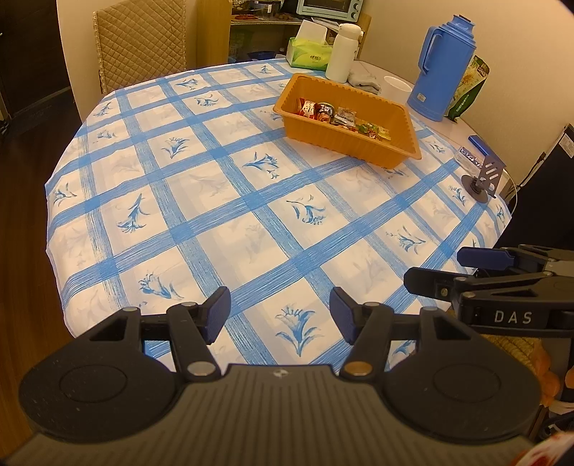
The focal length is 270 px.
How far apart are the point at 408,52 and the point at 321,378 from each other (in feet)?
5.309

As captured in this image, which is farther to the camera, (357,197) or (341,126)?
(341,126)

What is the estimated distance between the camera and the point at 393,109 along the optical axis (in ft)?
1.769

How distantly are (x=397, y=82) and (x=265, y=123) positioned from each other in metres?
0.417

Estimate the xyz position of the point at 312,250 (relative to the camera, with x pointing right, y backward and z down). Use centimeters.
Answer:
(4.2, -35.2, 3.0)

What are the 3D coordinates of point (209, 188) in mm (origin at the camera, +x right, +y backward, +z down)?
(-106, -387, -58)

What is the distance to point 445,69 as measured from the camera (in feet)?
1.840

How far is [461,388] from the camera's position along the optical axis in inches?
1.72

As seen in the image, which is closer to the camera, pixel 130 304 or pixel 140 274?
pixel 130 304

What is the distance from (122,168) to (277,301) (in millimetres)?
330

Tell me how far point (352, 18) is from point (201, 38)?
2.928 feet

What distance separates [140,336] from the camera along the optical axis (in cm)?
7.3

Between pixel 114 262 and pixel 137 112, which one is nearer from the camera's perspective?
pixel 114 262

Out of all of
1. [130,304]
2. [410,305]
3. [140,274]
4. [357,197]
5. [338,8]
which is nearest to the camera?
[130,304]

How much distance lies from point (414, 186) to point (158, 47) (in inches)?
47.78

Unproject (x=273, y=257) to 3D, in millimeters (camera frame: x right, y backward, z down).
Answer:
(-9, -337, 38)

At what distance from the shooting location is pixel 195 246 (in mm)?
328

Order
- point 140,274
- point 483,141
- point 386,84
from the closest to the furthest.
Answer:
1. point 140,274
2. point 386,84
3. point 483,141

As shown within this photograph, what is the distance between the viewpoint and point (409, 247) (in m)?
0.380

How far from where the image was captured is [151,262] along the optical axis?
0.304 meters

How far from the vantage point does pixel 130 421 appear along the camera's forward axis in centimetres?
3.7

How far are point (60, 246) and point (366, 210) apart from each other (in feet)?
1.548

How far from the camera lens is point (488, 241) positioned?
42.8 cm
